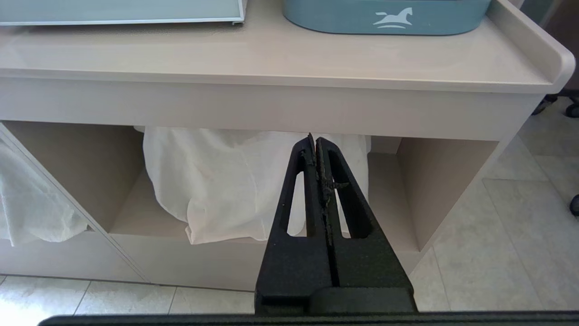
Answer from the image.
Q1. Guess how far pixel [441, 179] is from the lens. (in inches) Tell me briefly.
A1. Pixel [441, 179] sits 25.5 inches from the camera.

Q2. Locate the counter and estimate the distance from the camera (inches). Answer "N/A" if you can't see it.
A2. [272, 50], 16.7 inches

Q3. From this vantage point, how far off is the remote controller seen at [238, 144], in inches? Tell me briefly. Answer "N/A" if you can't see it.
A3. N/A

Q4. Let me know the depth of pixel [192, 270]. (in inches) Tell me briefly.
A4. The camera sees pixel [192, 270] at a depth of 36.5 inches.

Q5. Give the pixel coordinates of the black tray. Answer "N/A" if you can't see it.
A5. N/A

